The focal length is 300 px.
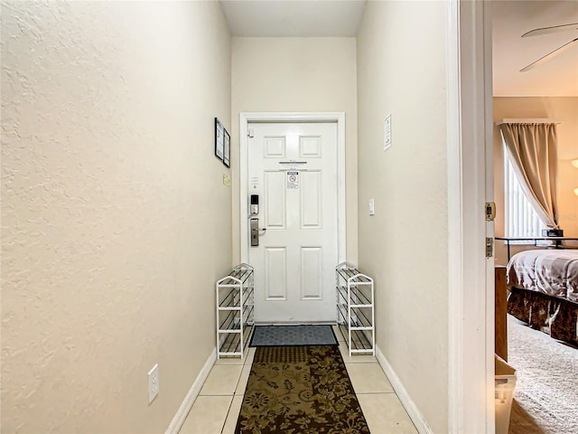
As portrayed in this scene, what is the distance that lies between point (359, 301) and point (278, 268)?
84 centimetres

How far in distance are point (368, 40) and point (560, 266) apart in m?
2.45

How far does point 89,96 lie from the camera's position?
0.85 metres

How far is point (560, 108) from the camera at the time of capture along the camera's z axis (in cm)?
446

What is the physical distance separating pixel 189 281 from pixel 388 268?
4.03 ft

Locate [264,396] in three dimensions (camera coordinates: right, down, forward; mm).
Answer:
(-141, 1020, 1717)

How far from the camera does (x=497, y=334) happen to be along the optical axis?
1.56 m

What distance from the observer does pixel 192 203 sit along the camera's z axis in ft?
5.75

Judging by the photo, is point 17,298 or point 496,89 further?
point 496,89

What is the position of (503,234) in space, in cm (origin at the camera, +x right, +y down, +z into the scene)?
(315, 26, 443)

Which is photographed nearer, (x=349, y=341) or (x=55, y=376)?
(x=55, y=376)

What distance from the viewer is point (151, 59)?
123cm

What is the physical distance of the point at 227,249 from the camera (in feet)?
8.64

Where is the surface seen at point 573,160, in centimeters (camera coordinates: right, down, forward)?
(418, -83, 444)

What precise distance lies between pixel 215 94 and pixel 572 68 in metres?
4.25

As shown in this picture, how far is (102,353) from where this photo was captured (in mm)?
893

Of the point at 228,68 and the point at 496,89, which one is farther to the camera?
the point at 496,89

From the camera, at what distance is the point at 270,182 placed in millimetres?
2967

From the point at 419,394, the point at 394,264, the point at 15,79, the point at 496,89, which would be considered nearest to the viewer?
the point at 15,79

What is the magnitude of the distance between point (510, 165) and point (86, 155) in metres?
5.34

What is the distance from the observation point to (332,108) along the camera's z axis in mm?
2910

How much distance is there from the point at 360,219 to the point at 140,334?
210 cm

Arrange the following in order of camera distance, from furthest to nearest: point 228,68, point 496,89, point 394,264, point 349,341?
point 496,89, point 228,68, point 349,341, point 394,264
